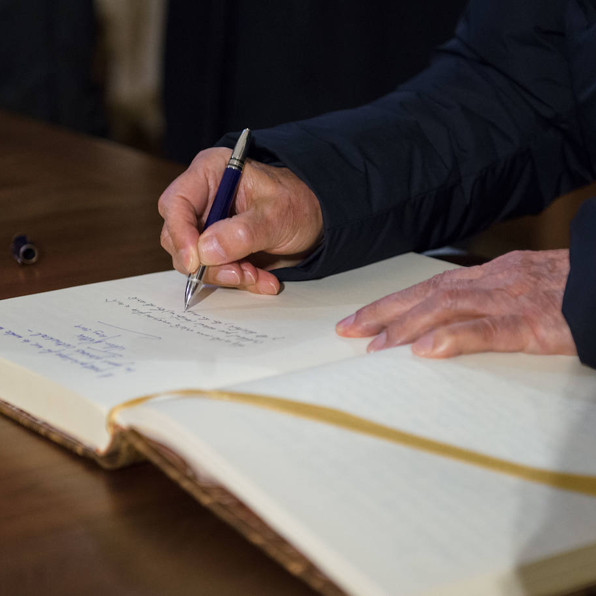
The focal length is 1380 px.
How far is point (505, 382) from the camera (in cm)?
68.1
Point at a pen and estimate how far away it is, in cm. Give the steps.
Position in the image: (221, 203)
Edges: (183, 309), (248, 129)
Apparent span = √((248 - 183)² + (309 - 129)²) = 191 px
True span ≈ 12.0 cm
Depth = focal length · true span / apparent span = 1380 · 12.0 / 191 = 86.7 cm
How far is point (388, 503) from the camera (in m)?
0.582
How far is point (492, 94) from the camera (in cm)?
100.2
